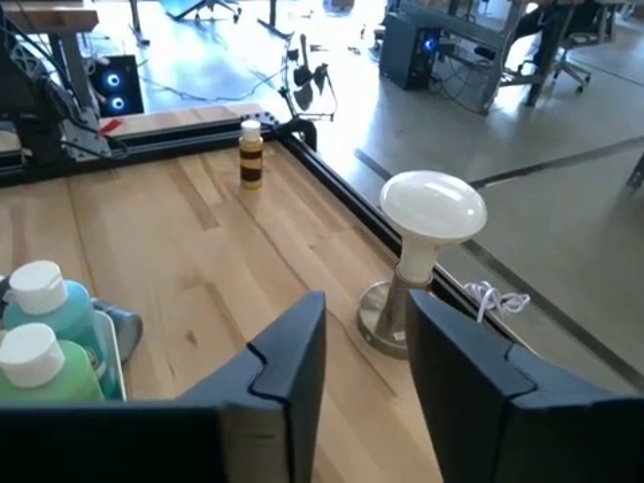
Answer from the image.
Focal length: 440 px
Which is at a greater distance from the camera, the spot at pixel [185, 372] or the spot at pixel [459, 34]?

The spot at pixel [459, 34].

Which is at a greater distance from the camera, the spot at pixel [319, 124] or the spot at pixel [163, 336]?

The spot at pixel [319, 124].

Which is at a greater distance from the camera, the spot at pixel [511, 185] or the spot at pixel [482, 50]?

The spot at pixel [482, 50].

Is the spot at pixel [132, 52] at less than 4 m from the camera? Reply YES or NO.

YES.

